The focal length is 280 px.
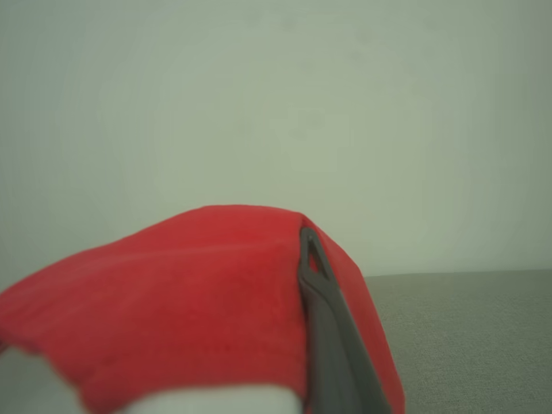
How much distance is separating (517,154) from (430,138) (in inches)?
6.54

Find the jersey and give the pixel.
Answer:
(197, 276)

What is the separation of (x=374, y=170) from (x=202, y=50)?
380mm

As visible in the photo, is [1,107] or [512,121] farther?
[1,107]

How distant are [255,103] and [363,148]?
0.219 metres

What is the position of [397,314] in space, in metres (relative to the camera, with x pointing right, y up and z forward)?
(0.199, -0.176, 0.431)

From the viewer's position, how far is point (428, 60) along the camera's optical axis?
1.527ft

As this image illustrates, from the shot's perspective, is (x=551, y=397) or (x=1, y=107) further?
(x=1, y=107)

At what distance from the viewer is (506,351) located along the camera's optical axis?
0.319m

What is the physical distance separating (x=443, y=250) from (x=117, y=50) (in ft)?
2.451

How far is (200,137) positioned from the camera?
1.919 ft

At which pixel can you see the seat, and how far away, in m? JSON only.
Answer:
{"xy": [513, 333], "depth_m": 0.345}

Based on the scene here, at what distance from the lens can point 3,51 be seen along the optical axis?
1.938ft

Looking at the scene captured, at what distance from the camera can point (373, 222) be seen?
22.54 inches

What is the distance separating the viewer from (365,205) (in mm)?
565

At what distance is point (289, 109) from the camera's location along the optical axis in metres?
0.538

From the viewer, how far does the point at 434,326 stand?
38.9 centimetres

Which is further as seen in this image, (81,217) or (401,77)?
(81,217)

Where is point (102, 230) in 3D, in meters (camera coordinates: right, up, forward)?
(-0.401, -0.057, 0.691)
